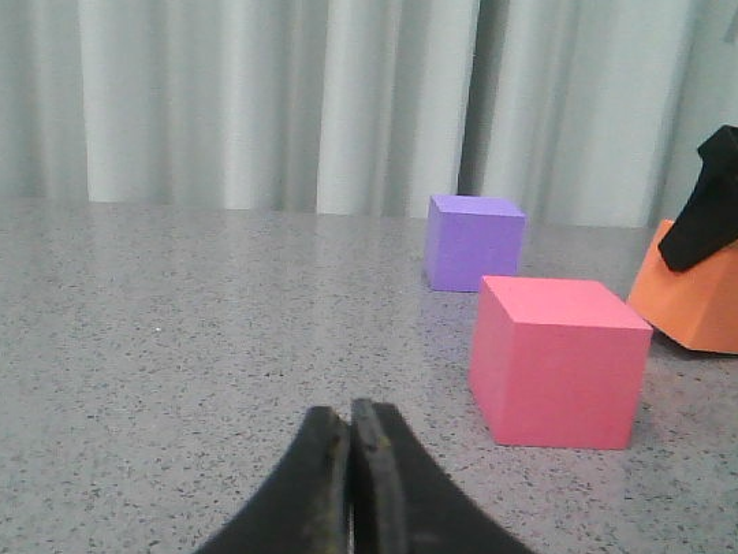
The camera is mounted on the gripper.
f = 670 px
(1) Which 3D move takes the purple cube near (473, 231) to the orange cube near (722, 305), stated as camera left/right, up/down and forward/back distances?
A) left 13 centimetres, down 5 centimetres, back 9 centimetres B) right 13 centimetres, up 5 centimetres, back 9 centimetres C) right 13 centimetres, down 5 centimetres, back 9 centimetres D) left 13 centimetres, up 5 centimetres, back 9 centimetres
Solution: C
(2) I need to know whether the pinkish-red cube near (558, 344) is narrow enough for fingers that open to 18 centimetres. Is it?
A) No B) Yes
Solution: B
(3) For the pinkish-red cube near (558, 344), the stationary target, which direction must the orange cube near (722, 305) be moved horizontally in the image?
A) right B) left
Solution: B
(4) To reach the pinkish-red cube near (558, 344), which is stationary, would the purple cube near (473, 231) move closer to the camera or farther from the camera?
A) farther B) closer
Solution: B
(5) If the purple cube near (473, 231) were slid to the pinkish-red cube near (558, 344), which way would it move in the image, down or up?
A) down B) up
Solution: A
